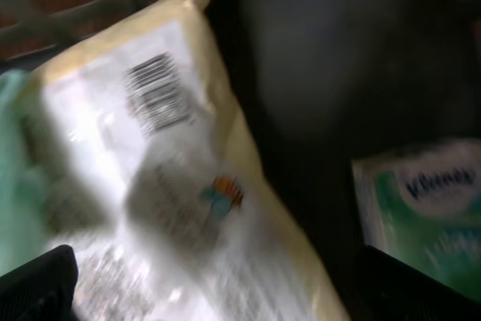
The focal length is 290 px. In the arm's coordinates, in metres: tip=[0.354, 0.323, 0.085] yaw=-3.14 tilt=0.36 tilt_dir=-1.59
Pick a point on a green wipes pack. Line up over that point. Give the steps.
Green wipes pack: pixel (422, 185)
Spot straight below the gripper: (209, 245)
Gap right in the picture ≈ 0.092 m
Gap up in the picture ≈ 0.021 m
Picture right, in the arm's axes = (cos(yaw), sin(yaw)) = (cos(-3.14), sin(-3.14)) = (-1.000, -0.002)
Picture up, in the arm's axes = (-sin(yaw), cos(yaw)) = (0.002, -1.000)
Move = gap right × picture right + gap up × picture up = 0.092 × (-1.000, -0.002) + 0.021 × (0.002, -1.000) = (-0.092, -0.021) m
Goal = tip + move = (0.354, 0.323) + (-0.092, -0.021) = (0.262, 0.302) m
Distance to move = √((-0.092)² + (-0.021)²) = 0.094 m
Lined up before the move (within 0.02 m)? 0.094 ≥ 0.02, so no
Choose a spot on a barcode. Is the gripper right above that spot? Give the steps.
Barcode: pixel (153, 81)
Spot straight below the gripper: (209, 245)
Gap right in the picture ≈ -0.021 m
Gap up in the picture ≈ 0.061 m
Picture right, in the arm's axes = (cos(yaw), sin(yaw)) = (cos(-3.14), sin(-3.14)) = (-1.000, -0.002)
Picture up, in the arm's axes = (-sin(yaw), cos(yaw)) = (0.002, -1.000)
Move = gap right × picture right + gap up × picture up = -0.021 × (-1.000, -0.002) + 0.061 × (0.002, -1.000) = (0.021, -0.061) m
Goal = tip + move = (0.354, 0.323) + (0.021, -0.061) = (0.375, 0.262) m
Distance to move = √(0.021² + (-0.061)²) = 0.065 m
Lined up (within 0.02 m)? 0.065 ≥ 0.02, so no
